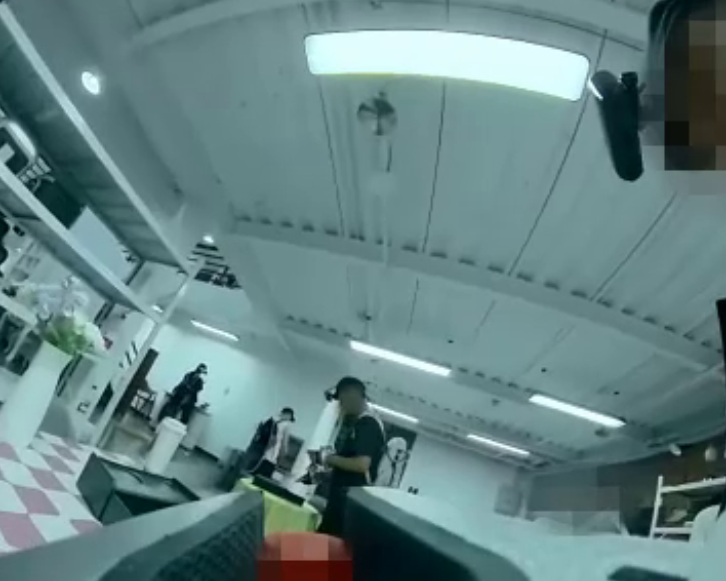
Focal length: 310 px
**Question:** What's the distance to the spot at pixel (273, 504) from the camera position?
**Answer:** Approx. 1.60 m

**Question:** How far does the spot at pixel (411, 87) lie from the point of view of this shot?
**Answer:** Approx. 1.71 m

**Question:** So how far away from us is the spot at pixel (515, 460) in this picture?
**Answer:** Approx. 5.09 m

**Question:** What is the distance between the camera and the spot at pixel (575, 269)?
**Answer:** Approx. 2.33 m

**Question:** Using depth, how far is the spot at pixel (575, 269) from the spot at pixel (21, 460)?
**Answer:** Approx. 3.12 m

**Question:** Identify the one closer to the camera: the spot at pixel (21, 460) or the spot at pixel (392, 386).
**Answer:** The spot at pixel (21, 460)

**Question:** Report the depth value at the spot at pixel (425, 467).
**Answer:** Approx. 5.02 m

